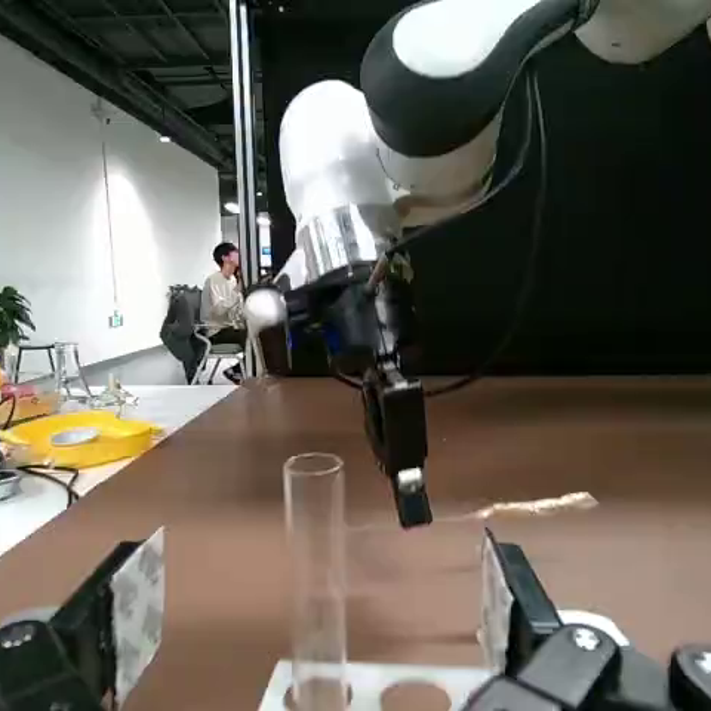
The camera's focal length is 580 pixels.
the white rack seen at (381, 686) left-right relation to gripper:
right
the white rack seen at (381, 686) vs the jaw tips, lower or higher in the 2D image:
lower
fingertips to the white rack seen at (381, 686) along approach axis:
3.4 centimetres
